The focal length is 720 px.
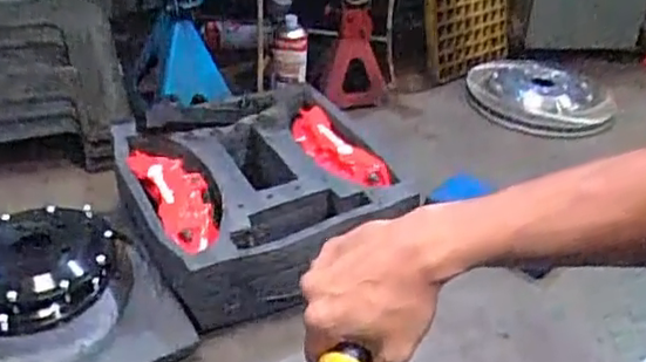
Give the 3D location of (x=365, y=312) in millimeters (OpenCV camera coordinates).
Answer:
(29, 91, 500)

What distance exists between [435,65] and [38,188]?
3.408 ft

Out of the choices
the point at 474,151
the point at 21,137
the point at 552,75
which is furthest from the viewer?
the point at 552,75

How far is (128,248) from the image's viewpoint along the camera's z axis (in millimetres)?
1197

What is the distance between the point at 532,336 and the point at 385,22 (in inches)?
35.99

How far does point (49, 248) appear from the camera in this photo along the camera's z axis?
1.157 metres

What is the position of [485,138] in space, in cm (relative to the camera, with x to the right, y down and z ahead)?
(38.4, -10.0, 169.8)

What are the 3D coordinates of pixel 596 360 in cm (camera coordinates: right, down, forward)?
(42.4, 27.8, 112.7)

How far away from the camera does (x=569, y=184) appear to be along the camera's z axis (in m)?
0.505

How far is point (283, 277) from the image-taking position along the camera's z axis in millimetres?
1100

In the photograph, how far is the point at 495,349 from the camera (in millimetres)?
1107

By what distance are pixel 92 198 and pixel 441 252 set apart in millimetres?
1154

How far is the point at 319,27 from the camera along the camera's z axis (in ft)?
5.466

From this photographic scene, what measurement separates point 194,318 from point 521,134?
992 millimetres

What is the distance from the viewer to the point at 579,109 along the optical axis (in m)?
1.800

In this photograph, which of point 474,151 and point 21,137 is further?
point 474,151

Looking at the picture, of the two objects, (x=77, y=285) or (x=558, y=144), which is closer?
(x=77, y=285)

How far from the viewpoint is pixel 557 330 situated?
45.38 inches

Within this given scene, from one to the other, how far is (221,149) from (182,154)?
81mm

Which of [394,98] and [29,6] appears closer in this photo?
[29,6]

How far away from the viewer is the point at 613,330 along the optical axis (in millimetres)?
1179

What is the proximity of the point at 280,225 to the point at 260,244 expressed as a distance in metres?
0.050

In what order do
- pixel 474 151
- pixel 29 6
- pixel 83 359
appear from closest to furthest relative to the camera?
pixel 83 359 < pixel 29 6 < pixel 474 151
